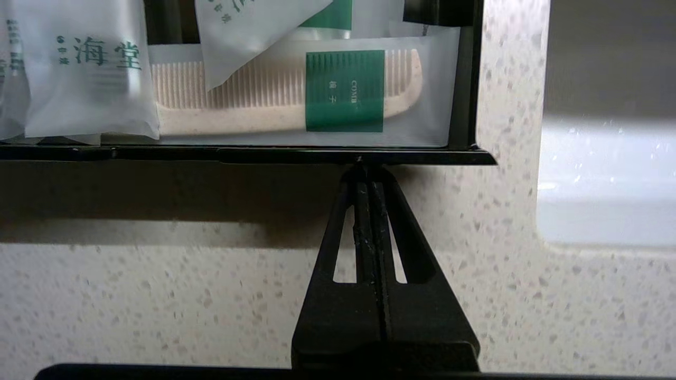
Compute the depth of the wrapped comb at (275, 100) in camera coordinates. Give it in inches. 4.8 inches
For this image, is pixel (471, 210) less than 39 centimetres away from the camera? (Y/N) Y
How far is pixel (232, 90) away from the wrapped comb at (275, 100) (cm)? 1.6 centimetres
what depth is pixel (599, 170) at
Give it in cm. 28.4 centimetres
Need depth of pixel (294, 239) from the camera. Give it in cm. 16.2 centimetres
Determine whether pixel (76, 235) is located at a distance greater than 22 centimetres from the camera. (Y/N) N
